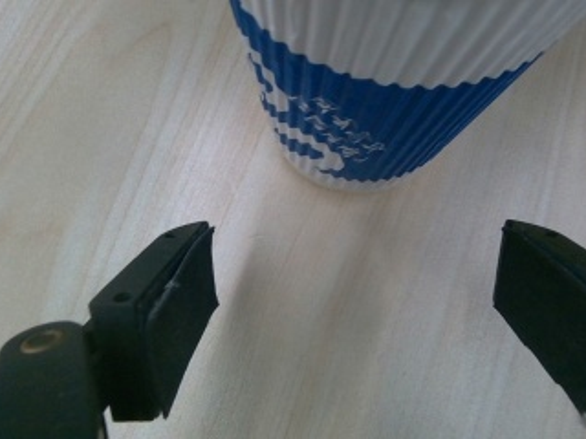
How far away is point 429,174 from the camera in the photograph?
142mm

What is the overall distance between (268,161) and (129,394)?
3.52 inches

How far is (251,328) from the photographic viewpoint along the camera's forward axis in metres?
0.134

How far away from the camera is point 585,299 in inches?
2.14

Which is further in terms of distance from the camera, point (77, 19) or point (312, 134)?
point (77, 19)

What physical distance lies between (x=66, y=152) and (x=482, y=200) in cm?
14.7

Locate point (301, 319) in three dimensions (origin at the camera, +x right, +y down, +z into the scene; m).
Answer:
(0.003, 0.034, 0.134)

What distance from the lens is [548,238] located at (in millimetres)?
70

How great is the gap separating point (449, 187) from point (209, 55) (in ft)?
0.327

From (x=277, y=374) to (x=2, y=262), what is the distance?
0.097 metres

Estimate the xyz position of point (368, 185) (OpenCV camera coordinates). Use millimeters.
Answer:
(24, -11, 123)

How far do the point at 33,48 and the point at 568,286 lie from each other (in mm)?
175

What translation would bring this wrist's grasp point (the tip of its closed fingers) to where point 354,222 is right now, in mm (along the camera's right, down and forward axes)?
(5, -7, 26)

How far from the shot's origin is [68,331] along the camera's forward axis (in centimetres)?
6.8

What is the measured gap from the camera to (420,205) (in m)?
0.140

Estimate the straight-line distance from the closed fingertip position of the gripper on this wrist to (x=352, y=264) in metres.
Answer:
0.026

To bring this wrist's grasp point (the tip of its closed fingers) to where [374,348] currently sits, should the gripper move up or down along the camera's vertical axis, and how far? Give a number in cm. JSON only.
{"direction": "down", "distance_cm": 3.6}

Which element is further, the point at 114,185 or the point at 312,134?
the point at 114,185

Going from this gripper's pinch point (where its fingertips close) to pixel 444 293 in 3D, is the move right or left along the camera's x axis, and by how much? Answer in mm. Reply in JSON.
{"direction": "right", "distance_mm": 36}

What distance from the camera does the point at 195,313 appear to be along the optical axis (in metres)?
0.090

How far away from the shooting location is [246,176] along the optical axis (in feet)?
0.462

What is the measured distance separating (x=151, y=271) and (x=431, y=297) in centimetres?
9.7

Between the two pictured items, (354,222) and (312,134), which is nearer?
(312,134)

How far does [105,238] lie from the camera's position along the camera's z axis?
13.7 centimetres

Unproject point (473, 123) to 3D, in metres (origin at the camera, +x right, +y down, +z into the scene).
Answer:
(0.068, -0.036, 0.145)
